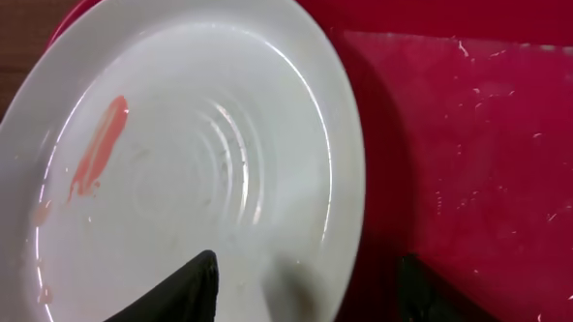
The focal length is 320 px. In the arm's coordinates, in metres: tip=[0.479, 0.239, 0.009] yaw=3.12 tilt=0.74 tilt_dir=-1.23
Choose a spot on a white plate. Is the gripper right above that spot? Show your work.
White plate: pixel (230, 176)
Where the gripper would land: (316, 262)
Gap right in the image ≈ -0.038 m
Gap up in the image ≈ 0.031 m
Image right, in the arm's axes = (cos(yaw), sin(yaw)) = (cos(3.12), sin(3.12)) = (-1.000, 0.022)
Image up, in the arm's axes = (-sin(yaw), cos(yaw)) = (-0.022, -1.000)
Move = gap right × image right + gap up × image up = -0.038 × (-1.000, 0.022) + 0.031 × (-0.022, -1.000) = (0.037, -0.032) m
Target = tip + move = (0.479, 0.239) + (0.037, -0.032) = (0.516, 0.207) m
Distance to move = √(0.037² + (-0.032)²) = 0.049 m
Lined up (within 0.02 m)? 0.049 ≥ 0.02, so no
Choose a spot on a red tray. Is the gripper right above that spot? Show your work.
Red tray: pixel (480, 55)
Where the gripper would land: (316, 262)
Gap right in the image ≈ 0.058 m
Gap up in the image ≈ 0.068 m
Image right, in the arm's axes = (cos(yaw), sin(yaw)) = (cos(3.12), sin(3.12)) = (-1.000, 0.022)
Image up, in the arm's axes = (-sin(yaw), cos(yaw)) = (-0.022, -1.000)
Move = gap right × image right + gap up × image up = 0.058 × (-1.000, 0.022) + 0.068 × (-0.022, -1.000) = (-0.059, -0.067) m
Target = tip + move = (0.479, 0.239) + (-0.059, -0.067) = (0.420, 0.172) m
Distance to move = √((-0.059)² + (-0.067)²) = 0.089 m
Lined up (within 0.02 m)? 0.089 ≥ 0.02, so no
